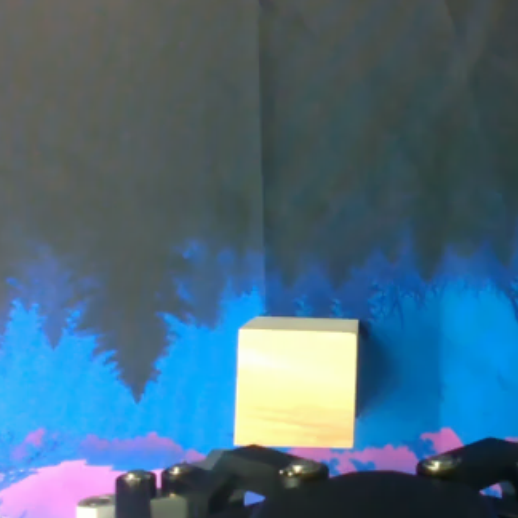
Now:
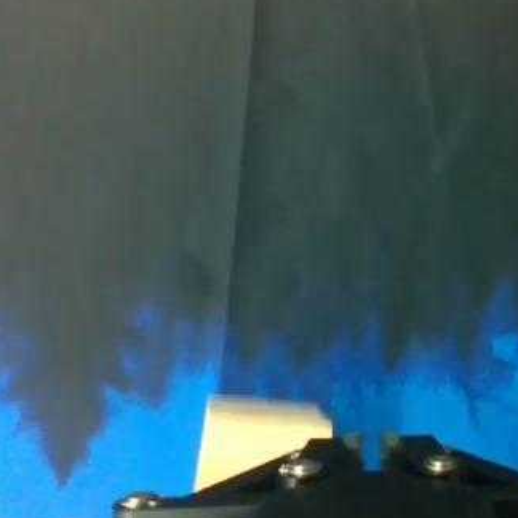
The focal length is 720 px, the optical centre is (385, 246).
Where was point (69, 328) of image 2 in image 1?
[126, 263]
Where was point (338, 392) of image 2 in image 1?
[377, 302]
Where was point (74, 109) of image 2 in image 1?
[104, 62]
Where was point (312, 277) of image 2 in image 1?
[341, 195]
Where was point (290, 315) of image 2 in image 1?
[323, 234]
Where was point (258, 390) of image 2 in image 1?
[301, 307]
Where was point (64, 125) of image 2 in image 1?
[98, 78]
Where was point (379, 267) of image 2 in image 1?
[407, 179]
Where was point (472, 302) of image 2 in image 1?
[507, 204]
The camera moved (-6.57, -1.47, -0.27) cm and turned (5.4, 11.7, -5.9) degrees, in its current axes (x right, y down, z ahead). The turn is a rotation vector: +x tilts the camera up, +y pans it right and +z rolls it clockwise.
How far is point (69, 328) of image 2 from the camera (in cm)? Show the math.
In image 1: (126, 263)
Lens distortion: small
With the camera's turn undone = (126, 263) rotated by (-5.4, -11.7, 5.9) degrees = (-62, 299)
Shift in x = -62 − 69 = -131 px
Pixels from centre = -62 − 385 = -447 px
Depth = (focal length × move right − pixels from centre × move ahead) ÷ shift = (720 × (-6.57) − (-447) × (-0.27)) ÷ (-131) = (-4730.4 − 120.69) ÷ (-131) = -4851.09 ÷ (-131) = 37.0 cm
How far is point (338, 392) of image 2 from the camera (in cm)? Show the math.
In image 1: (377, 302)
Lens distortion: small
With the camera's turn undone = (377, 302) rotated by (-5.4, -11.7, 5.9) degrees = (217, 364)
Shift in x = 217 − 338 = -121 px
Pixels from centre = 217 − 385 = -168 px
Depth = (focal length × move right − pixels from centre × move ahead) ÷ shift = (720 × (-6.57) − (-168) × (-0.27)) ÷ (-121) = (-4730.4 − 45.36) ÷ (-121) = -4775.76 ÷ (-121) = 39.5 cm
